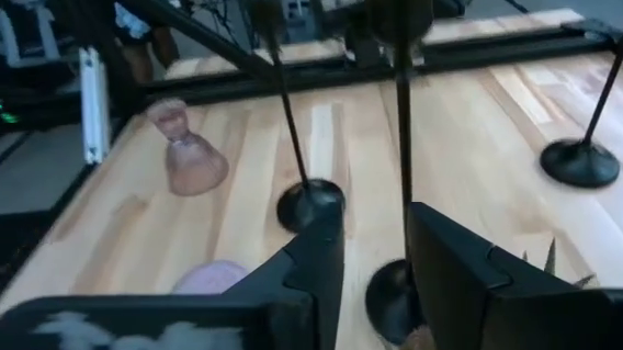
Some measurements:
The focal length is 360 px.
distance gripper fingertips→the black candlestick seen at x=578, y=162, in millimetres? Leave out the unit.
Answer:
310
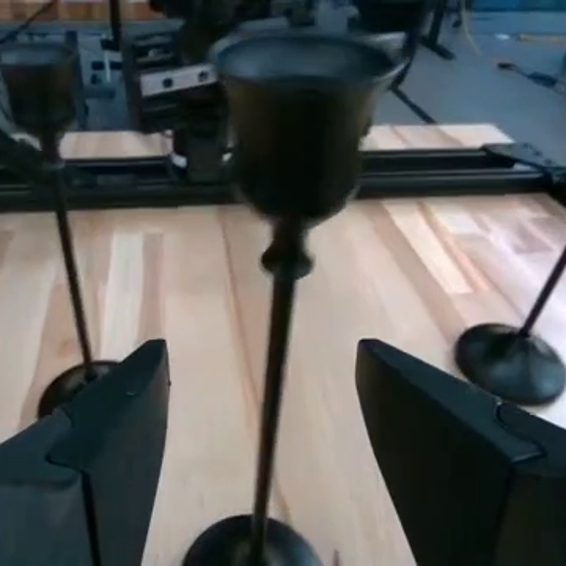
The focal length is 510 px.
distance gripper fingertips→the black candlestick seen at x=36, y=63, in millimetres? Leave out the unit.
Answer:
141
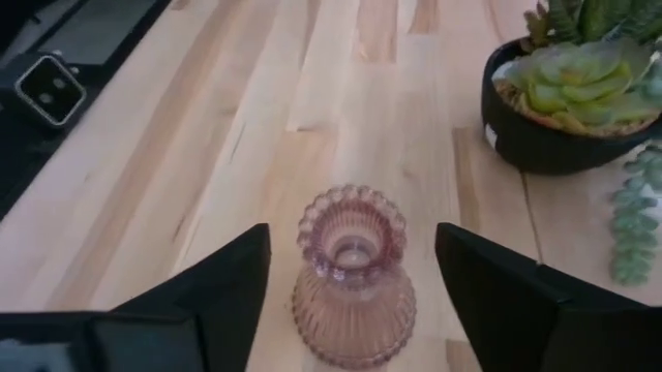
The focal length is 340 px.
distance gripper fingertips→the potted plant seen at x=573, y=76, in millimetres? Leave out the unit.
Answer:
155
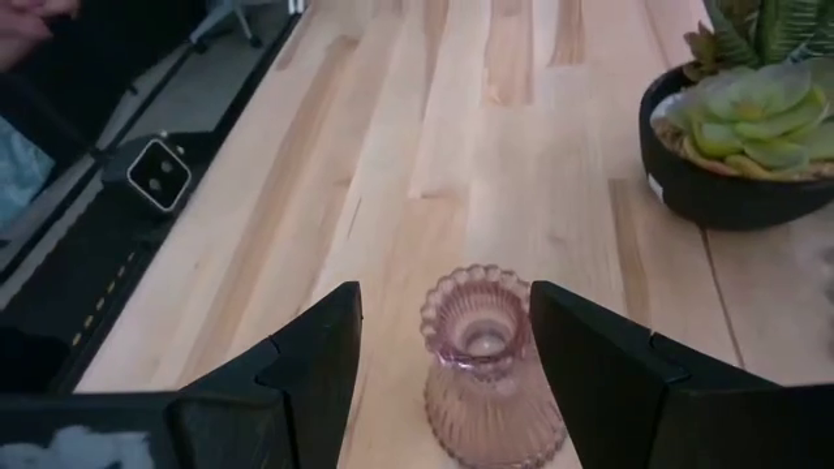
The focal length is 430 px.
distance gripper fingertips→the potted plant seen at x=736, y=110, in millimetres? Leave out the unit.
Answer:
164
